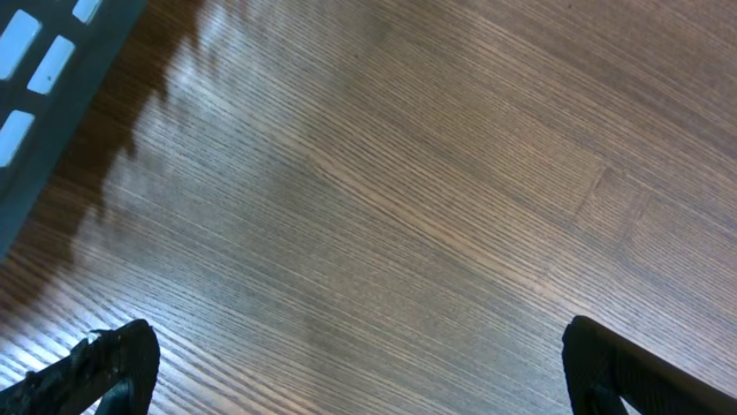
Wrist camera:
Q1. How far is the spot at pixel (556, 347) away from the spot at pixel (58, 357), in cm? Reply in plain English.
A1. Straight-line distance, the spot at pixel (556, 347) to the spot at pixel (58, 357): 30.0 centimetres.

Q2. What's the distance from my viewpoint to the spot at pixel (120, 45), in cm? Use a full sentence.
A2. Seen from the camera, the spot at pixel (120, 45) lies at a depth of 21.1 centimetres.

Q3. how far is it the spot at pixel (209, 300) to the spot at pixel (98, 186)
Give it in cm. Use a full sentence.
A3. As the crow flies, the spot at pixel (209, 300) to the spot at pixel (98, 186) is 9.1 centimetres.

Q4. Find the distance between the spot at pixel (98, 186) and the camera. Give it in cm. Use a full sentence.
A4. The estimated depth of the spot at pixel (98, 186) from the camera is 21.3 centimetres.

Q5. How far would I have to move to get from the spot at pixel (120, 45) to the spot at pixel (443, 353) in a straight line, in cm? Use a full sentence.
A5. A straight line from the spot at pixel (120, 45) to the spot at pixel (443, 353) would be 26.3 centimetres long.

